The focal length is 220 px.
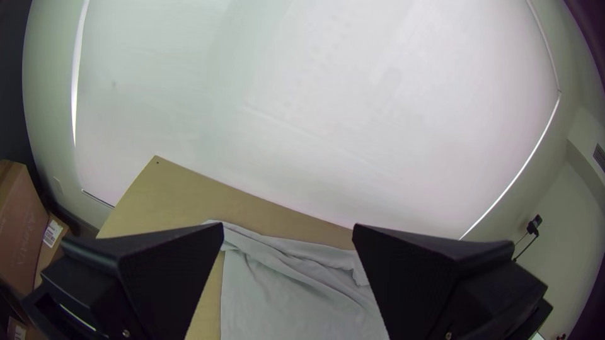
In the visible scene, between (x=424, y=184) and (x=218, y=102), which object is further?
(x=424, y=184)

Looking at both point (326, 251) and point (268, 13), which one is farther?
point (326, 251)

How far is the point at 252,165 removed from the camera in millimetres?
586

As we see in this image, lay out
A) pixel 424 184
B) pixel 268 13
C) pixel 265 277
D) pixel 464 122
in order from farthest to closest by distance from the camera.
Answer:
pixel 424 184 → pixel 464 122 → pixel 265 277 → pixel 268 13

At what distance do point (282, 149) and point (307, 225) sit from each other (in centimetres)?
24.5

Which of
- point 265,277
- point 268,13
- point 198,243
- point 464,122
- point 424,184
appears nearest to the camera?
point 198,243

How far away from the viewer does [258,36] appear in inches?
15.54

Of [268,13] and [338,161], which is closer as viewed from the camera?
[268,13]

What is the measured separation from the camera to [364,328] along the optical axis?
0.425 metres

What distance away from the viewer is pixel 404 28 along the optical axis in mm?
370

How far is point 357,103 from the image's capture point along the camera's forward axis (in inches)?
19.28

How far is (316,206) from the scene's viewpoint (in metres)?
0.684

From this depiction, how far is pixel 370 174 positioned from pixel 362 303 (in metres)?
0.373

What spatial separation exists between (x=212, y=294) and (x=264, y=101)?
435 millimetres

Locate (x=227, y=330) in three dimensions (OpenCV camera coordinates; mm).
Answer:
(-114, 293, 315)

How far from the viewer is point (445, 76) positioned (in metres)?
0.429

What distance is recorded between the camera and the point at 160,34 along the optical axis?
1.198 feet

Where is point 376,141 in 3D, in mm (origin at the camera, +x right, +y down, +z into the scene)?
(236, -83, 553)

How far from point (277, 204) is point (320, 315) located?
1.122ft

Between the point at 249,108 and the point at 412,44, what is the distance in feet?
1.412

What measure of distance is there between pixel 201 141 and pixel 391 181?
0.571 metres

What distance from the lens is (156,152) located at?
550mm

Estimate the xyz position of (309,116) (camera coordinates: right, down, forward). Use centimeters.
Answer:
(5.0, -13.6, 51.0)
